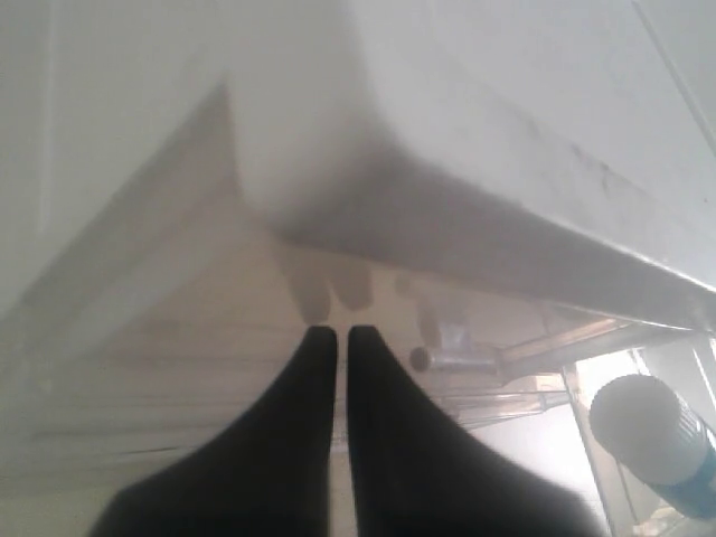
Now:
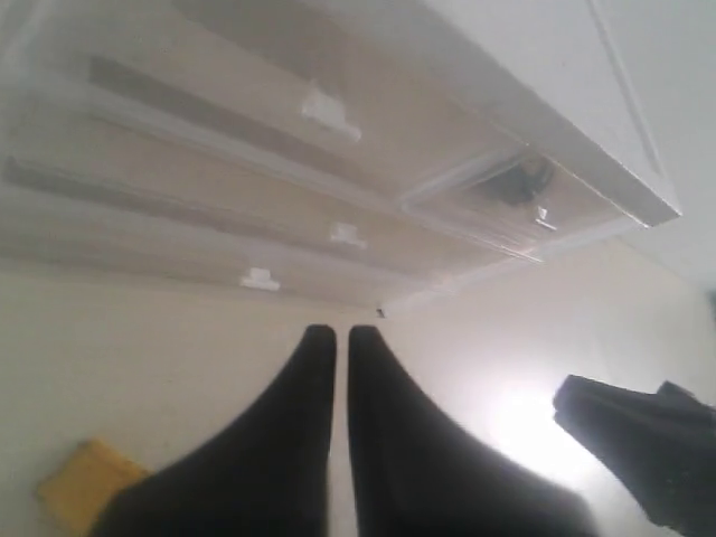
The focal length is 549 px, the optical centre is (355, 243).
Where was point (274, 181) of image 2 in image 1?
hidden
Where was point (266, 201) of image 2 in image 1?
hidden
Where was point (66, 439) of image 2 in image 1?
out of view
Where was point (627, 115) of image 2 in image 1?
out of view
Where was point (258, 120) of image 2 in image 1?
hidden
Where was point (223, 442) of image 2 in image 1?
on the gripper
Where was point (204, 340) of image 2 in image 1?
hidden
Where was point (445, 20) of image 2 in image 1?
[648, 268]
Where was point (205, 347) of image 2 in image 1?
hidden
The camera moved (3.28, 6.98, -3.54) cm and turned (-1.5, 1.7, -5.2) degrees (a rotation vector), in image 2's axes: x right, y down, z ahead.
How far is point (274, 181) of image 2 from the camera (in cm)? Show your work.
Same point in image 1: hidden, so can't triangulate
Depth ≈ 24.4 cm
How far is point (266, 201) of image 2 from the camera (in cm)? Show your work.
Same point in image 1: hidden, so can't triangulate
Depth ≈ 26.3 cm
